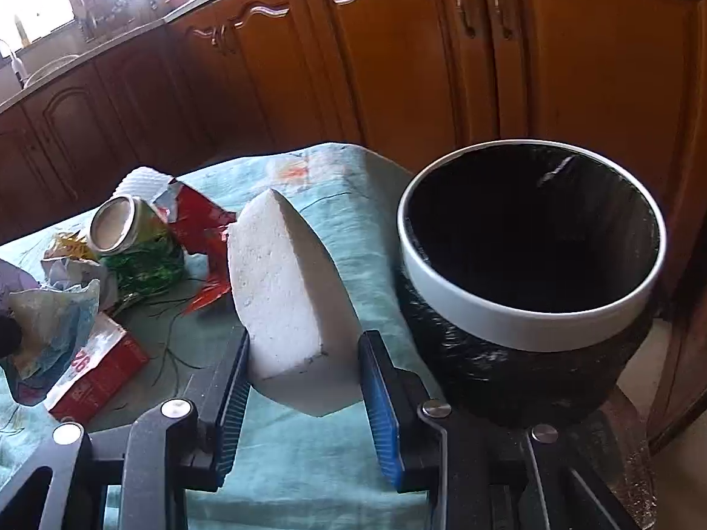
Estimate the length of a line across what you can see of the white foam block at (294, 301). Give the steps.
True span ≈ 3.9 cm
Opposite edges: (237, 313), (346, 292)
Apparent span = √((346 - 237)² + (313 - 292)²) = 111 px
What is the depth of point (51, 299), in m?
0.154
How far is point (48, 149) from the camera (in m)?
1.243
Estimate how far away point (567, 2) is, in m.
0.377
